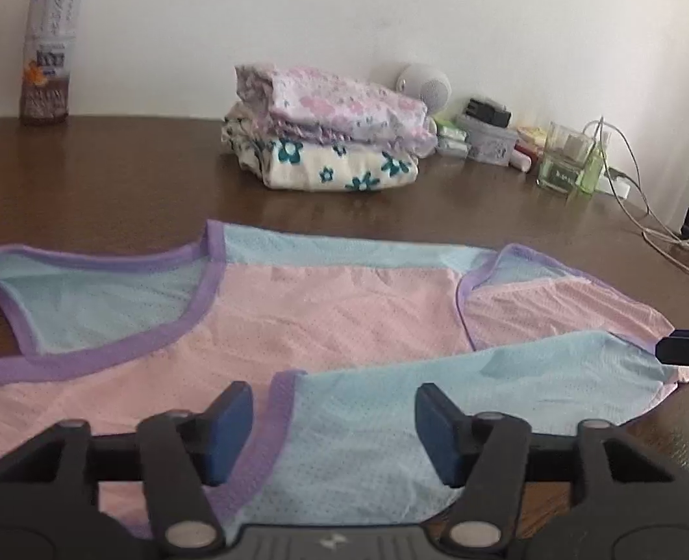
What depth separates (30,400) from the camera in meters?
0.157

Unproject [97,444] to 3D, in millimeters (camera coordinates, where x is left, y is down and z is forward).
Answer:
(51, 34, 87)

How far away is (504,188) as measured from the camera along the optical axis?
2.143 ft

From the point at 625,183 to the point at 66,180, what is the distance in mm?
1029

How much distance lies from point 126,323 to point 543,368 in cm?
23.2

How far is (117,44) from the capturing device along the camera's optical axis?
49.8 centimetres

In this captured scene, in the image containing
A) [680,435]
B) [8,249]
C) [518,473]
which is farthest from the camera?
[680,435]

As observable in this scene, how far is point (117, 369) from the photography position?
19.0cm

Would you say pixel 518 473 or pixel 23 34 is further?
pixel 23 34

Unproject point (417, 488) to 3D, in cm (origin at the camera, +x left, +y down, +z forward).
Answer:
(-2.8, 7.9, 17.0)

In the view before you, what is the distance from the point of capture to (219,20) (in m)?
0.544

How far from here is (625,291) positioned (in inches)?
17.34

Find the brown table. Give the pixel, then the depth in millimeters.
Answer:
(108, 179), 363 millimeters

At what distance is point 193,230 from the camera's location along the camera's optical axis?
0.326 m

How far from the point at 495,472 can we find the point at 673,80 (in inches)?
57.24

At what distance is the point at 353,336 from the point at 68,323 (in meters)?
0.148

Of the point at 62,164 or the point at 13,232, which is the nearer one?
the point at 13,232

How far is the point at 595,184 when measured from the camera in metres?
0.829
